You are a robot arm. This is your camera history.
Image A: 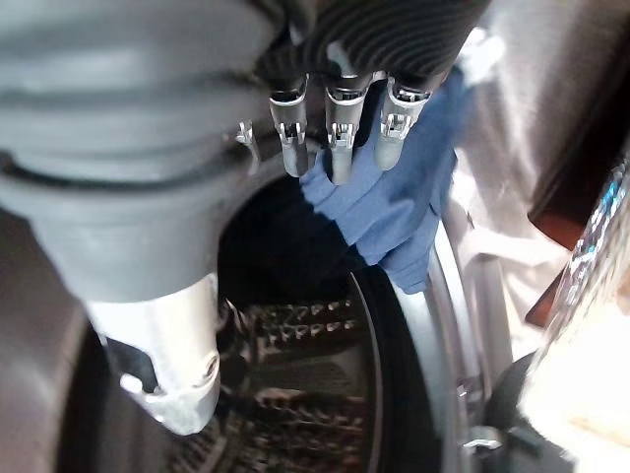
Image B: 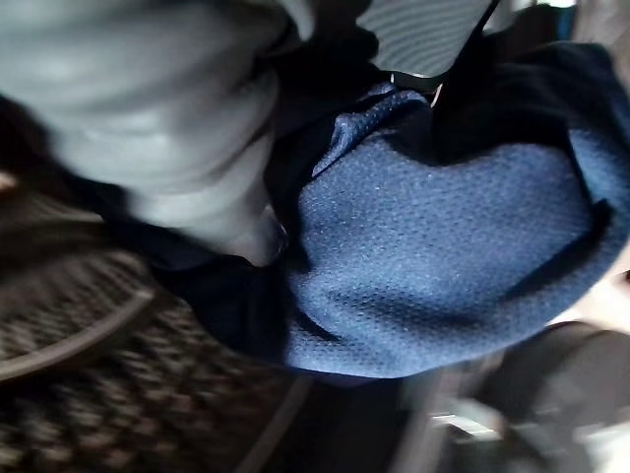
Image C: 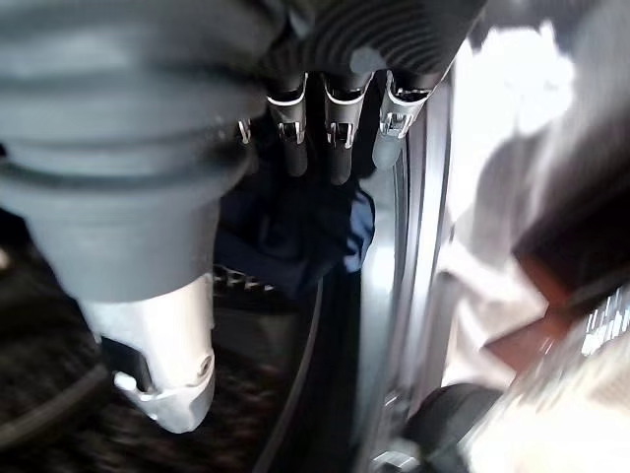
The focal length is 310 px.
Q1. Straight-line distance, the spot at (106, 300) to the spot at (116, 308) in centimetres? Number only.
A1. 0.3

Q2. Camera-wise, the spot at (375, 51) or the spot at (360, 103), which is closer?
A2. spot at (375, 51)

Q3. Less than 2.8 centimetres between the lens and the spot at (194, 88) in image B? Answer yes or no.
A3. No.

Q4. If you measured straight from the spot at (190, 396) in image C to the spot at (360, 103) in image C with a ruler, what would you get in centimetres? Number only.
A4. 12.5

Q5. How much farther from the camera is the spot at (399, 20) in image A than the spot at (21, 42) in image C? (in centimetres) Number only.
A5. 2.4

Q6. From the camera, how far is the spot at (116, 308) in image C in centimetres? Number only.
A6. 6.6

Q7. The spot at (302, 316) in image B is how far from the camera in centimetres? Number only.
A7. 7.4

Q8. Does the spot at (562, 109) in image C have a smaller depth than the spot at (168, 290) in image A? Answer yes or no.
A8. No.

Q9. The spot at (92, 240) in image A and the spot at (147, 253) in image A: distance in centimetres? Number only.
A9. 1.0

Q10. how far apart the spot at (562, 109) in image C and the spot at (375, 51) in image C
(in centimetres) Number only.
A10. 48.3

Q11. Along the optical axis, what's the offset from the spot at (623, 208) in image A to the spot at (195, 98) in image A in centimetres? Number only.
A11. -11.3

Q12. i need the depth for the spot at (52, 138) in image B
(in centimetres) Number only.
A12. 6.5

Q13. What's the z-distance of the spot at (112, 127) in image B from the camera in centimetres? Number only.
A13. 6.1

